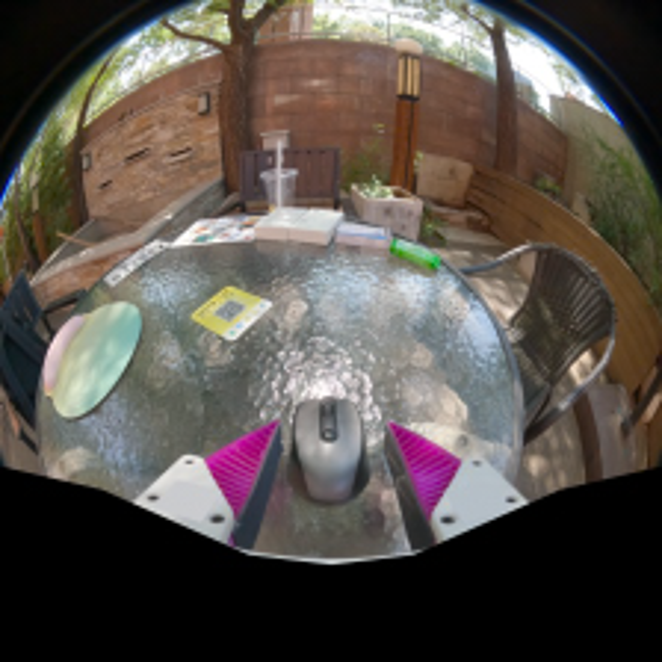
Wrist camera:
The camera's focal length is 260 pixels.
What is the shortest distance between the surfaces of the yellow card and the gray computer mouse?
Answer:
approx. 138 millimeters
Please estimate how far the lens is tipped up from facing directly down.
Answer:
approx. 45 deg
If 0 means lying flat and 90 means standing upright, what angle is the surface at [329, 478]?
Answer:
approx. 37 deg
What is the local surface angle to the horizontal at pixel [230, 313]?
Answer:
approx. 2 deg
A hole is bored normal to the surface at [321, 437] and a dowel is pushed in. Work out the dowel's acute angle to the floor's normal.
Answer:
approx. 13 deg
